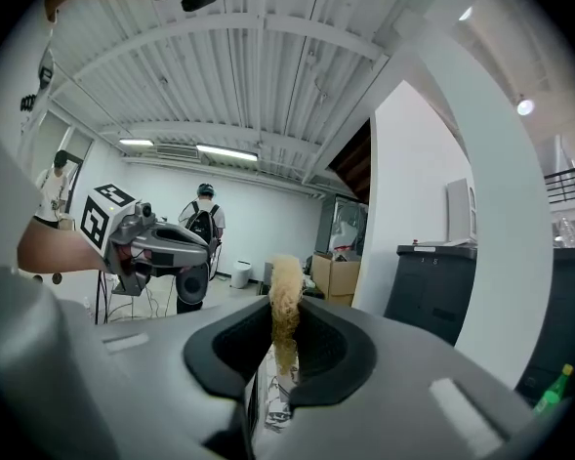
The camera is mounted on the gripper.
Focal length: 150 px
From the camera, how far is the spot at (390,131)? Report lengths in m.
It's roughly 1.170 m from the lens.
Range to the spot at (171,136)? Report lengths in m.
Depth: 2.490 m.
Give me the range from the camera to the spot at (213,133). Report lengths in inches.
82.3 in.
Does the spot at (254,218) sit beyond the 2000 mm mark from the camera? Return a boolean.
True
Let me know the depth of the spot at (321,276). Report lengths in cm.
The depth is 125.9 cm.
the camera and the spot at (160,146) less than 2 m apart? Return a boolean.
False
